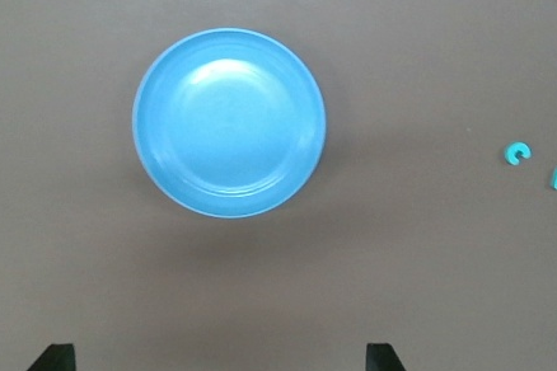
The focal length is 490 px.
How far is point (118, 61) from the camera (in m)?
0.518
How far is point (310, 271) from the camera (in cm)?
57.0
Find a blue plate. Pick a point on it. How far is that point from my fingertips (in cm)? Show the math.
Where the fingertips would meet: at (222, 354), depth ≈ 16.4 cm
Blue plate: at (228, 106), depth ≈ 52.2 cm
Forward = object depth − fingertip depth = 52.2 − 16.4 = 35.8 cm
Right of the fingertips ≈ -1.6 cm
Down from the fingertips ≈ -12.8 cm
Straight-line distance = √(forward² + right² + down²) = √(35.8² + (-1.6)² + (-12.8)²) = 38.1 cm
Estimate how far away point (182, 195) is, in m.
0.529
